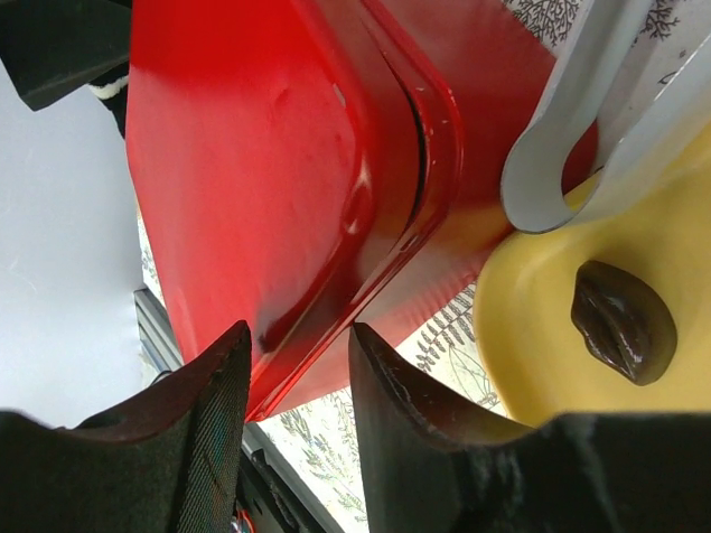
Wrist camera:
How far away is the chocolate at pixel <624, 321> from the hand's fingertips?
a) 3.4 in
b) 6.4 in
a) 3.4 in
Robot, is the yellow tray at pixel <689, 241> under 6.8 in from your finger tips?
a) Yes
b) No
a) Yes
